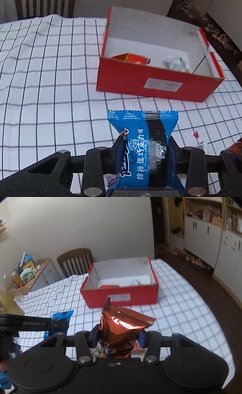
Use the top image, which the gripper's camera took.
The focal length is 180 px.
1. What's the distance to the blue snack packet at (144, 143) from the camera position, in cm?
13 centimetres.
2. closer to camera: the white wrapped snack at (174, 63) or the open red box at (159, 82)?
The open red box.
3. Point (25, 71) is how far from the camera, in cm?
39 centimetres.
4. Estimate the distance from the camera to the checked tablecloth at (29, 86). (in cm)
37 centimetres.
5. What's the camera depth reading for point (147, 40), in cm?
51 centimetres.
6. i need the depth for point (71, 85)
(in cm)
39 centimetres.
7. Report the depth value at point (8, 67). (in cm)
38 centimetres.
